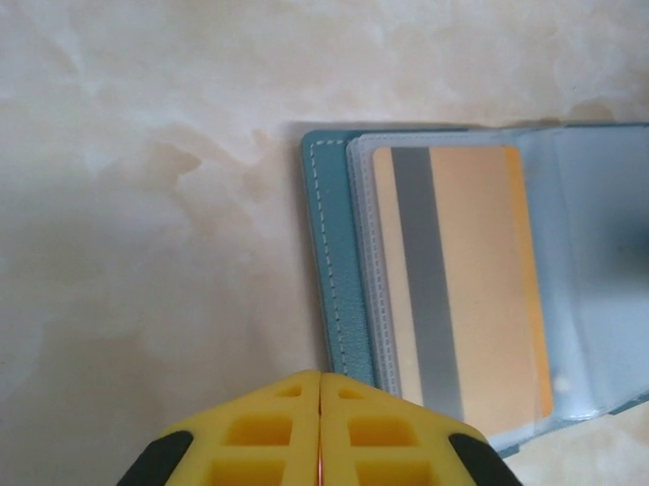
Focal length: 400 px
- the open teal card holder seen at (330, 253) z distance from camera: 0.107 metres
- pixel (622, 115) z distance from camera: 0.159 metres
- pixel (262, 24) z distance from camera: 0.113 metres
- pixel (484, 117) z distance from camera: 0.136 metres
